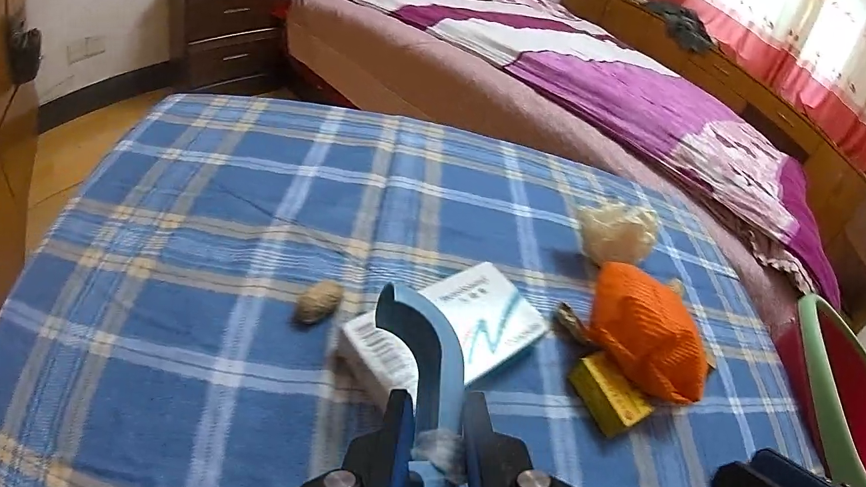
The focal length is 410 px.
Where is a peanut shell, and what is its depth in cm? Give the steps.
Location: (318, 304)
Opposite edges: (293, 316), (343, 287)
Span in the image = sqrt((343 - 293)^2 + (316 - 287)^2) = 58 px
Physical span ≈ 2.7 cm
Depth = focal length * physical span / span in the image = 410 * 2.7 / 58 = 19.1 cm
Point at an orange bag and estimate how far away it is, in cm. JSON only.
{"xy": [645, 337], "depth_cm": 18.0}
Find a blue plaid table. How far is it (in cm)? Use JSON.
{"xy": [181, 257], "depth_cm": 18.5}
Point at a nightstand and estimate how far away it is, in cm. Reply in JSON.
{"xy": [228, 31], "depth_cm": 112.0}
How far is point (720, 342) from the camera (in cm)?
26.6
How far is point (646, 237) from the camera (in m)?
0.251
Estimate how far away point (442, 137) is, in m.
0.332
